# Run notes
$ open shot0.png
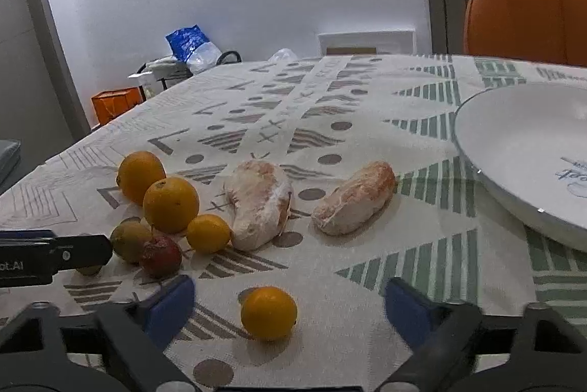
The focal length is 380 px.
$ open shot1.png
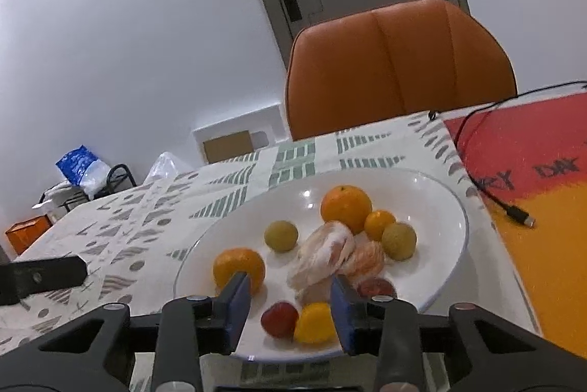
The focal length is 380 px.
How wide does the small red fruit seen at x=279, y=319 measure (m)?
Around 0.021m across.
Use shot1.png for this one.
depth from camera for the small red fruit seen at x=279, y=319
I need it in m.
I'd estimate 0.223m.
